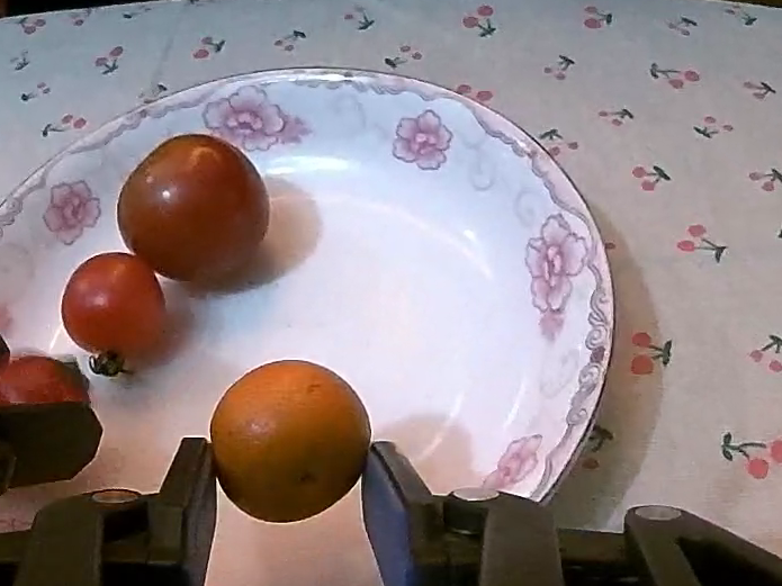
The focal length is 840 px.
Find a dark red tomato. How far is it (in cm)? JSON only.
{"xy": [196, 199], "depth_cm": 22.1}
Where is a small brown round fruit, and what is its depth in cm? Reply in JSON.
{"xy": [289, 432], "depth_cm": 13.6}
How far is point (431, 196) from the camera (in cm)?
24.0
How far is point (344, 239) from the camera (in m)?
0.243
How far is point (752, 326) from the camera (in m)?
0.203
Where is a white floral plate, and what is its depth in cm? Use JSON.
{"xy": [433, 260], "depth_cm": 23.0}
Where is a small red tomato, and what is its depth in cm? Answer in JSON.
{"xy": [114, 310], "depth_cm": 21.6}
